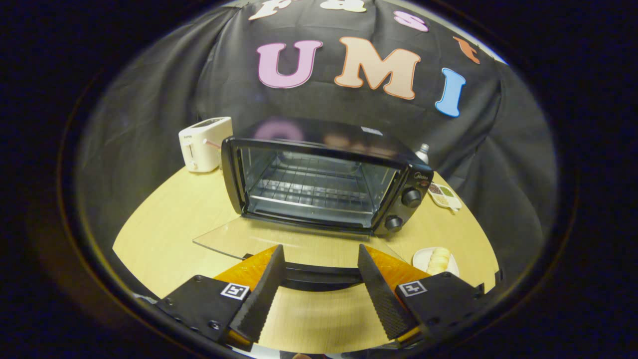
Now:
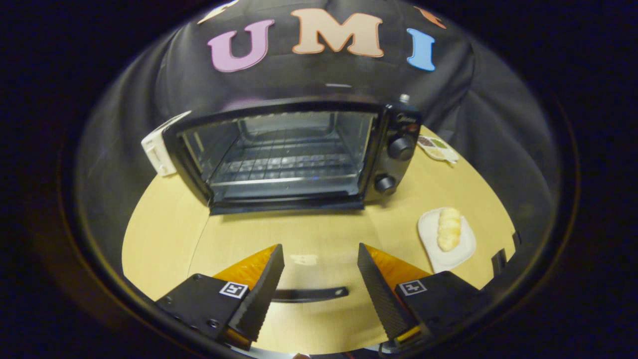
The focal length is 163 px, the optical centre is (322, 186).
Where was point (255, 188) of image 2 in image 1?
[285, 207]
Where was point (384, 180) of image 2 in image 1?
[393, 220]
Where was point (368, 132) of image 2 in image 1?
[389, 182]
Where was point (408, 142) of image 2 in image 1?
[418, 194]
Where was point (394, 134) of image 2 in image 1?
[409, 187]
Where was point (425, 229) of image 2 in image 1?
[418, 262]
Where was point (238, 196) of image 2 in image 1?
[268, 210]
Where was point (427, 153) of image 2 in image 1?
[434, 200]
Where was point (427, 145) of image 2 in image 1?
[435, 193]
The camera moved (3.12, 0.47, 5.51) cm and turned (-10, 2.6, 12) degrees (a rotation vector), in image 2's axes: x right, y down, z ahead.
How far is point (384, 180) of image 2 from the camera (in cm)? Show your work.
Match in image 1: (393, 220)
Lens distortion: too large to triangulate
Depth by eye ≈ 22.0 cm
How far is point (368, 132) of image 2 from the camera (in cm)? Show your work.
Match in image 1: (389, 182)
Lens distortion: too large to triangulate
Depth by eye ≈ 18.5 cm
